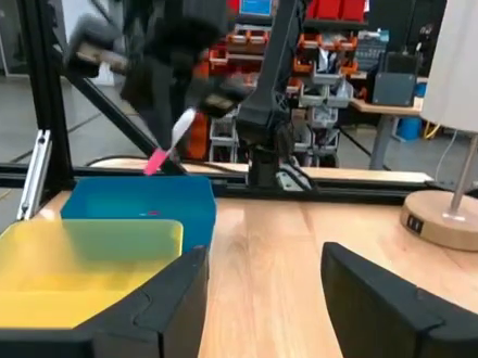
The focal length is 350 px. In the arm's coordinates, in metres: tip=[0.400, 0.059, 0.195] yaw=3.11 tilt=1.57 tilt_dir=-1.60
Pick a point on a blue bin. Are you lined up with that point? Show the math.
Blue bin: pixel (145, 206)
Where the gripper would land, going straight down: below the image
Error right in the image ~ -0.130 m
Error up in the image ~ 0.377 m
Image right, in the arm's axes = (cos(yaw), sin(yaw)) = (cos(3.11), sin(3.11)) = (-1.000, 0.032)
Image up, in the arm's axes = (-sin(yaw), cos(yaw)) = (-0.032, -1.000)
Move = error right * image right + error up * image up = -0.130 * (-1.000, 0.032) + 0.377 * (-0.032, -1.000) = (0.118, -0.381) m
Target = tip + move = (0.400, 0.059) + (0.118, -0.381) = (0.518, -0.322) m
Length of the move = sqrt(0.118**2 + (-0.381)**2) = 0.399 m
Lined up (within 0.02 m)? 0.399 >= 0.02, so no
